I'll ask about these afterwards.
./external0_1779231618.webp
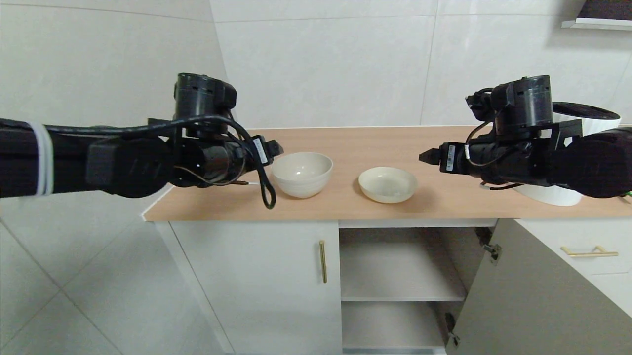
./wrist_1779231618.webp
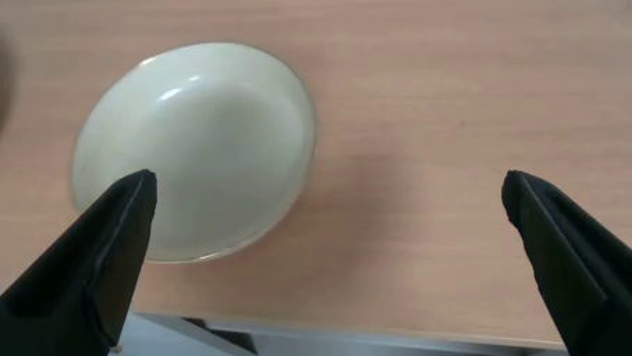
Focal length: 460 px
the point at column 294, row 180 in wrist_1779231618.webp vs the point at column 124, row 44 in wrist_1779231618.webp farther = point at column 124, row 44 in wrist_1779231618.webp
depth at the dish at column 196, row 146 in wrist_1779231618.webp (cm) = 28.8
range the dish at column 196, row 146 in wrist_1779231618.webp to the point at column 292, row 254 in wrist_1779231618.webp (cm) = 9.6
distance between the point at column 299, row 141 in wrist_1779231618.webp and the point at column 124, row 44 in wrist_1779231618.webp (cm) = 16.7
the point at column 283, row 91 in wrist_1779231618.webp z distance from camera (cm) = 28.0
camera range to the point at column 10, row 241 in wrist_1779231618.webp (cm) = 28.3
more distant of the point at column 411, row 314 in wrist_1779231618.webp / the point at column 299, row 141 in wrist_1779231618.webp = point at column 299, row 141 in wrist_1779231618.webp
